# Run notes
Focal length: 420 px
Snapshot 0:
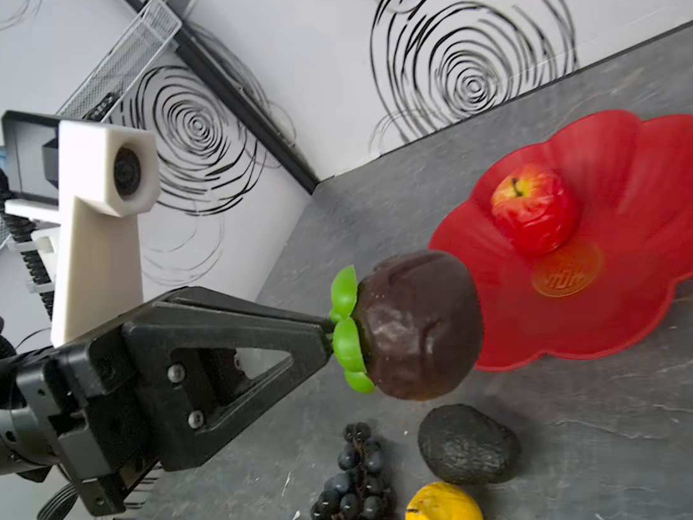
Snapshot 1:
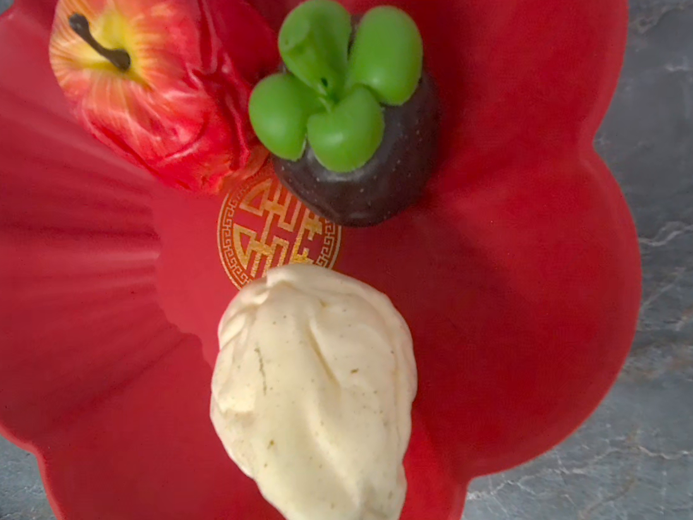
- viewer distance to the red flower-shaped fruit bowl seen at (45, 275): 0.19 m
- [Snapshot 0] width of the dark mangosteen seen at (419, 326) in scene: 0.05 m
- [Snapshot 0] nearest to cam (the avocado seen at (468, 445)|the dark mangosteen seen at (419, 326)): The dark mangosteen
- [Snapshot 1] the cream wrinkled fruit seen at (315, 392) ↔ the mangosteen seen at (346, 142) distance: 0.06 m
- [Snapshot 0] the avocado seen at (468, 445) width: 0.07 m
